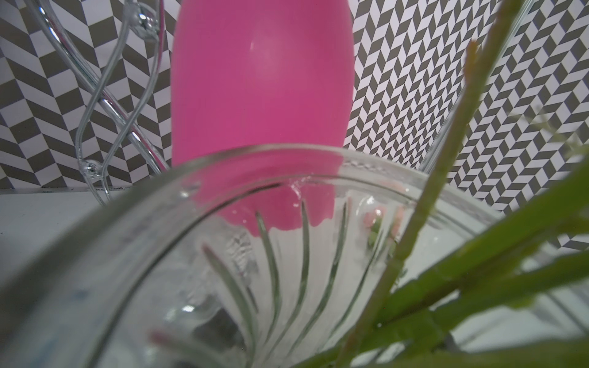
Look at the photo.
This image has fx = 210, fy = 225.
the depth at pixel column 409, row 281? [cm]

7.5 cm

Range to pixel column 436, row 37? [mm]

446 mm

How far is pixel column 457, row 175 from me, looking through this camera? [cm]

68.5 cm

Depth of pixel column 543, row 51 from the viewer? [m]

0.466 m

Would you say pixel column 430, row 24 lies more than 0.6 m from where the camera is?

no

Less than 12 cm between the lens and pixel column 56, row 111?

no

